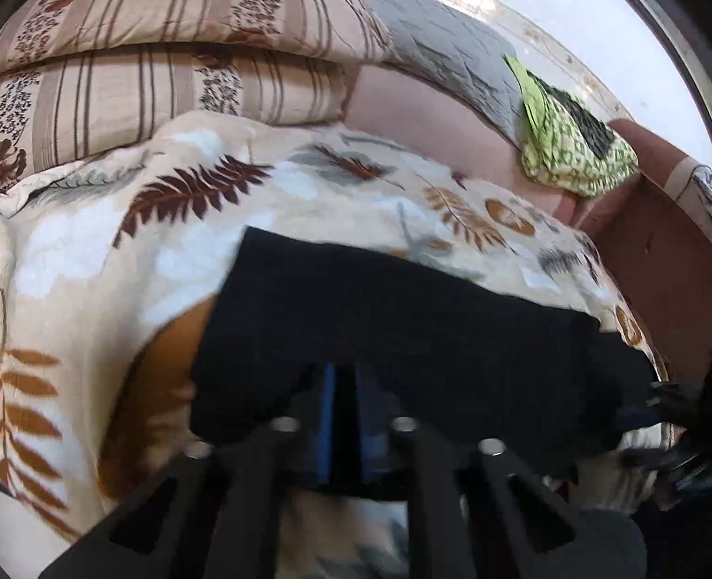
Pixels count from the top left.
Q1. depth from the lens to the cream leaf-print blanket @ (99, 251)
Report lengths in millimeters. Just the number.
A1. 125

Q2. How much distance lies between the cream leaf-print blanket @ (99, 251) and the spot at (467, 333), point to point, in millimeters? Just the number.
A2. 241

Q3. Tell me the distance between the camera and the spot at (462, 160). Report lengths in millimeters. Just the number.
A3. 606

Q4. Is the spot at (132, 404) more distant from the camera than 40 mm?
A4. Yes

